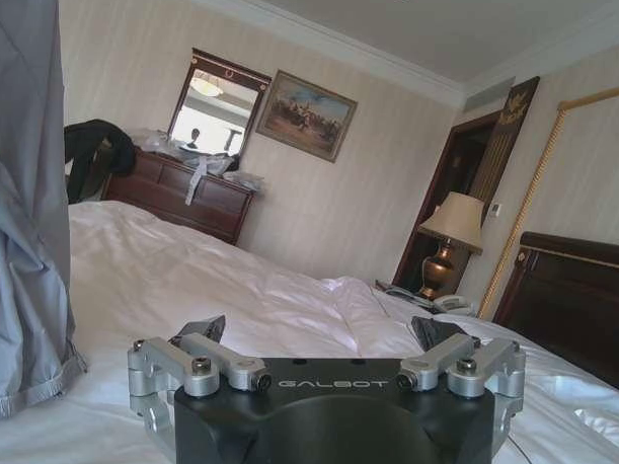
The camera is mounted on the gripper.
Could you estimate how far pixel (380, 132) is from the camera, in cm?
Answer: 389.0
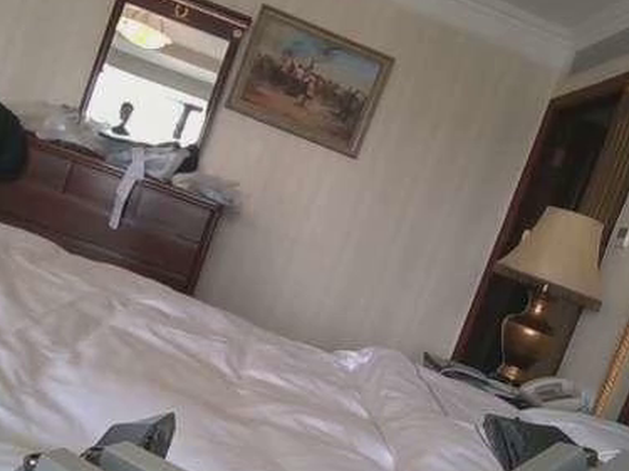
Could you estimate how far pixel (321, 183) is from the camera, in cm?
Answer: 389.2
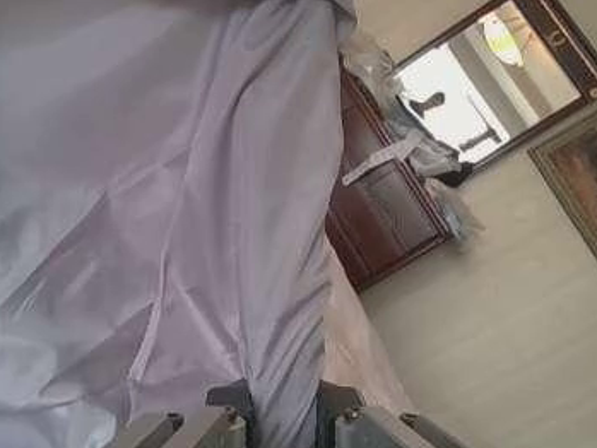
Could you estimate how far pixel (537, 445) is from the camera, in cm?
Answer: 342.2
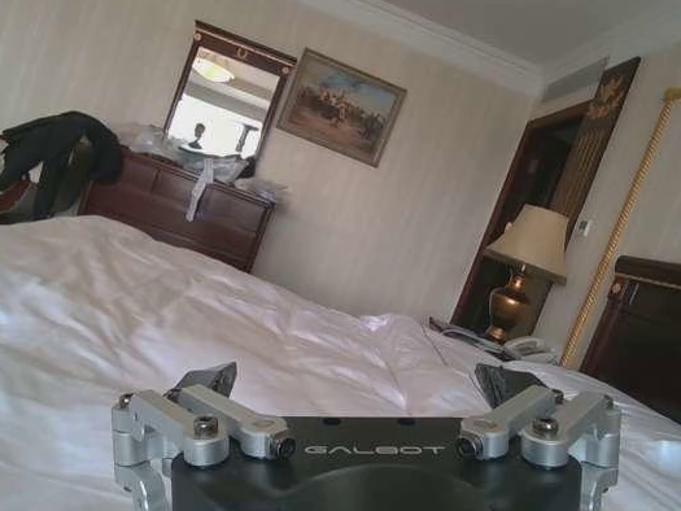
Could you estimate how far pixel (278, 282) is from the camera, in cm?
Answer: 389.1
